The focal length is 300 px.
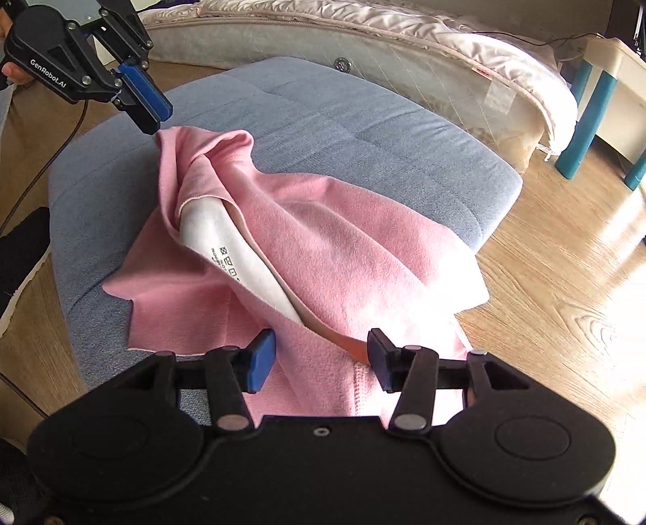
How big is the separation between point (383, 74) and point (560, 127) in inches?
14.69

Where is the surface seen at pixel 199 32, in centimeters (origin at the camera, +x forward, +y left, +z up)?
(70.1, 39.0, 74.8)

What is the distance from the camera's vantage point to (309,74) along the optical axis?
46.5 cm

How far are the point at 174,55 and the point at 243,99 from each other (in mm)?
827

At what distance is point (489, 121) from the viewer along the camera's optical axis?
46.6 cm

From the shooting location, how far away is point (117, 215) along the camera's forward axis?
0.25 meters

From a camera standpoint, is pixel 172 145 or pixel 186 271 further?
pixel 172 145

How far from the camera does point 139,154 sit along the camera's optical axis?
0.31 m

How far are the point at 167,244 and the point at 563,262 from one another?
547mm

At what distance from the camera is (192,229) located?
0.18 metres

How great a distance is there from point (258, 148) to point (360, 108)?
0.571 ft

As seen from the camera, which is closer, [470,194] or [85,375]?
[85,375]

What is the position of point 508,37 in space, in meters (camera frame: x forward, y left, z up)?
(0.563, -0.561, 0.669)

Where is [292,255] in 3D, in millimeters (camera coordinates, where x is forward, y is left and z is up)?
(193, 18, 4)

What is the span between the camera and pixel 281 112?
0.37 m

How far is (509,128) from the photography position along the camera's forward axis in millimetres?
446

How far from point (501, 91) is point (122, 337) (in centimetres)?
60.4

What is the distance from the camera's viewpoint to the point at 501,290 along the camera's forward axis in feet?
1.12

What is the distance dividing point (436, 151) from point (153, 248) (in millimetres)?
327

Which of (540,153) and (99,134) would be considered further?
(540,153)

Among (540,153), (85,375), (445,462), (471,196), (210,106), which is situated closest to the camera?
(445,462)

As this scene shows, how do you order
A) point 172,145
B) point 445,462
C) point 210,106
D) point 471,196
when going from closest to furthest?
point 445,462 < point 172,145 < point 471,196 < point 210,106

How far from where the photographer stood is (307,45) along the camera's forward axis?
1.886 ft
